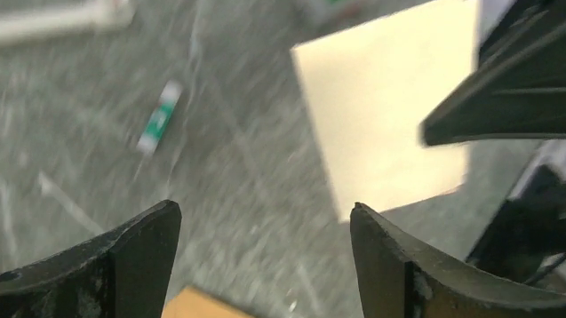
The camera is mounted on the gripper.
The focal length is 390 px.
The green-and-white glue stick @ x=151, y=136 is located 31.1 cm from the end effector's fingertips.
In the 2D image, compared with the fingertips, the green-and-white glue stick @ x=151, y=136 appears higher.
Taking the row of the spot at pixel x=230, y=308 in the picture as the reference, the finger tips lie above it.
